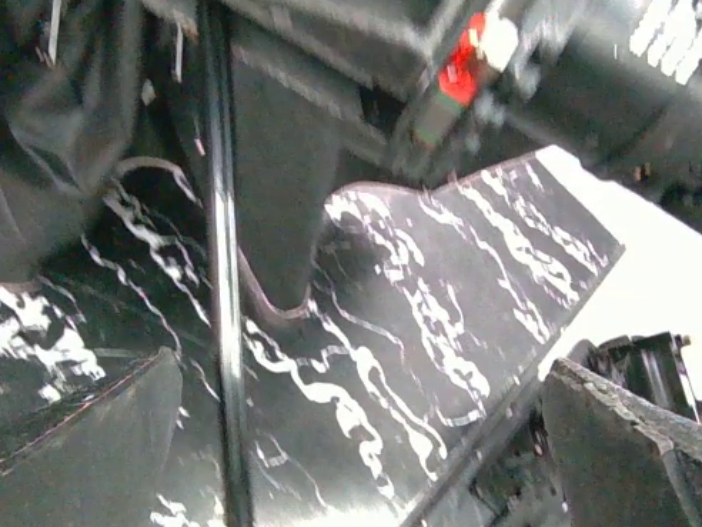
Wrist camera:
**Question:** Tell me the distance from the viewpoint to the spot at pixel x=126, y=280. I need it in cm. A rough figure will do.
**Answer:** 44

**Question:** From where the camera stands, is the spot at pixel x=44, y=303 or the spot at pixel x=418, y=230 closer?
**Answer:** spot at pixel x=44, y=303

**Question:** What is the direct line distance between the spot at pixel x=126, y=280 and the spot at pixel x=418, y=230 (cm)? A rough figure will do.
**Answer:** 26

